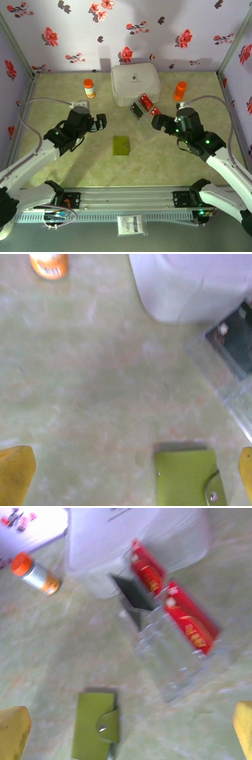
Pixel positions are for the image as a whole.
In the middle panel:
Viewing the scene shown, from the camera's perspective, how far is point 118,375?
284 millimetres

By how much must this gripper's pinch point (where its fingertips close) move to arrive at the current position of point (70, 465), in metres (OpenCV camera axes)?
(-0.068, 0.068, 0.142)

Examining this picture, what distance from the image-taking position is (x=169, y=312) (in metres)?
0.302

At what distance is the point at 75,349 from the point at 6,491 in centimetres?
22.3

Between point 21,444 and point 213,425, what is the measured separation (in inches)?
9.70

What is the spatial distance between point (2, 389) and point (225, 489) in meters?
0.306

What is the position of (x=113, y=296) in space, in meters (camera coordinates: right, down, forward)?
(-0.020, -0.131, 0.324)

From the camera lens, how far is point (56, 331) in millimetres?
286

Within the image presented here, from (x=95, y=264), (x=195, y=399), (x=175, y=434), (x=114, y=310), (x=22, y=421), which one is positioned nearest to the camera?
(x=22, y=421)

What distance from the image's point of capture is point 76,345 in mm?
286

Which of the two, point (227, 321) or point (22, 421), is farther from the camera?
point (227, 321)

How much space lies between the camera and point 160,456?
24.6 centimetres

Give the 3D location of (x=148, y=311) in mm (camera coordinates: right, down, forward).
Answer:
(36, -107, 322)

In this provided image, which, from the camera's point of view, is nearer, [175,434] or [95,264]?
[175,434]

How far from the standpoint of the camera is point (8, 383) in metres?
0.253

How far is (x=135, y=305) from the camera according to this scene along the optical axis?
327 mm

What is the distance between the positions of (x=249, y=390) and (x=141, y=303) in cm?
21.3

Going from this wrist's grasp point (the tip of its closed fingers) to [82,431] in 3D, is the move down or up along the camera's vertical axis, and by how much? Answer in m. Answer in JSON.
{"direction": "down", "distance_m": 0.032}

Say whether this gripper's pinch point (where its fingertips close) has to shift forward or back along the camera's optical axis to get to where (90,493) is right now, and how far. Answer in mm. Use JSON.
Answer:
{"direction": "forward", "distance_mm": 136}

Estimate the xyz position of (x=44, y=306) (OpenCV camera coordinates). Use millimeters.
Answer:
(-116, -104, 296)

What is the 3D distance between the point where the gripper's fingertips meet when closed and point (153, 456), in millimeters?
177

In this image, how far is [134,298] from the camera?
1.086ft

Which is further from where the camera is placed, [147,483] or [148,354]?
[148,354]

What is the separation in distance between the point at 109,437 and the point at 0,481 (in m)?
0.185

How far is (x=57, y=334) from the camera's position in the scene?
11.25 inches

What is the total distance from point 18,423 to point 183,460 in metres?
0.198

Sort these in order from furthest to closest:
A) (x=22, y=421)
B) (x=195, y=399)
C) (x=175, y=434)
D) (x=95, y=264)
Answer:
(x=95, y=264) > (x=195, y=399) > (x=175, y=434) > (x=22, y=421)
